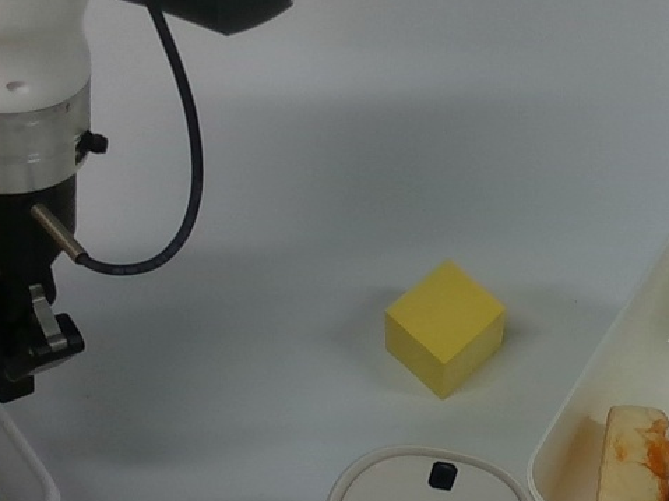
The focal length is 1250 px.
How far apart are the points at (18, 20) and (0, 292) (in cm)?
17.9
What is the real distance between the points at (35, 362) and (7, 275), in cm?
4.7
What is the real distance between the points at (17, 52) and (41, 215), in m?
0.10
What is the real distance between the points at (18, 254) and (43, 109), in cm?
9.1
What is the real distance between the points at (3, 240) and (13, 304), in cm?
4.6
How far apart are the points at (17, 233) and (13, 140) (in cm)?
6.4
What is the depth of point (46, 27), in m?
0.53
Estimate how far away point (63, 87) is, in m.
0.56
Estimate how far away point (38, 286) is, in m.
0.65
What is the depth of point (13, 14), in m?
0.52
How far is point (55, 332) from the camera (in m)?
0.66
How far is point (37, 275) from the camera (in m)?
0.64
